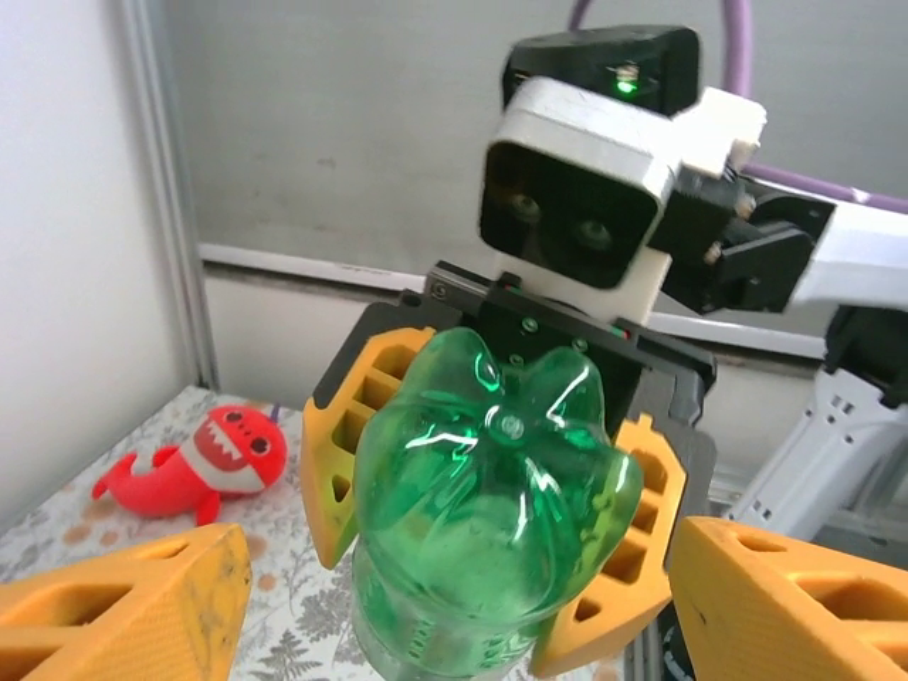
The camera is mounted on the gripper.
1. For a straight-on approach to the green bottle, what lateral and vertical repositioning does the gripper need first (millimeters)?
right 7 / up 1
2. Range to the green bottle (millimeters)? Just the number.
104
